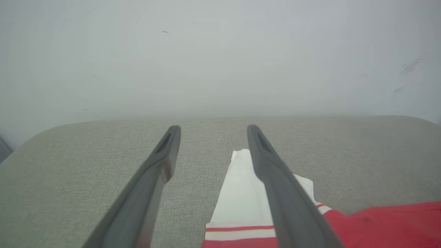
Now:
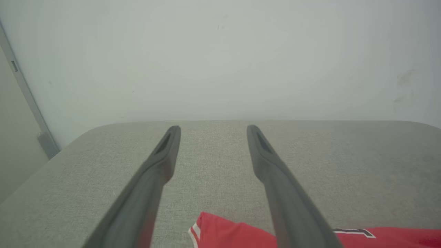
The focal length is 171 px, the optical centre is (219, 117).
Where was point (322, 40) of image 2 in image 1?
[332, 21]
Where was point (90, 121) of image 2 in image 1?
[44, 118]
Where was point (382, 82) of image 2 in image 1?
[386, 72]
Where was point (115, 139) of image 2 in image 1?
[69, 158]
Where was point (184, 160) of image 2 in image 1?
[165, 196]
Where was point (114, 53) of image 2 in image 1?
[61, 30]
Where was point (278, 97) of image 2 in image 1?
[276, 88]
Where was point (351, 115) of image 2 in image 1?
[350, 107]
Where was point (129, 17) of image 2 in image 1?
out of view
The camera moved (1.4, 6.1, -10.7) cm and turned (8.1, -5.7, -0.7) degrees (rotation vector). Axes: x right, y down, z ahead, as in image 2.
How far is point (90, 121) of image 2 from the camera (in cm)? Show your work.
Same point in image 1: (44, 118)
Lens distortion: too large to triangulate
Depth ≈ 69.2 cm
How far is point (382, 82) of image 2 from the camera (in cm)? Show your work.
Same point in image 1: (386, 72)
Lens distortion: too large to triangulate
Depth ≈ 63.8 cm
